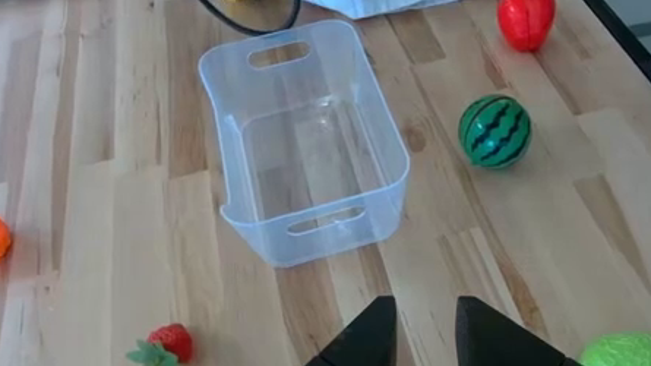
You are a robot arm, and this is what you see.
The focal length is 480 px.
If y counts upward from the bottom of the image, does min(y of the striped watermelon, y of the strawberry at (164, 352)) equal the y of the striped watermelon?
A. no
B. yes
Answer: A
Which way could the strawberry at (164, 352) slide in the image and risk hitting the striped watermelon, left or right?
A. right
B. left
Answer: A
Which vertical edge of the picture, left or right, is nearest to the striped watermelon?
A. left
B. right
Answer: B
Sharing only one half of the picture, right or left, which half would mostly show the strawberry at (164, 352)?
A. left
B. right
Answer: A
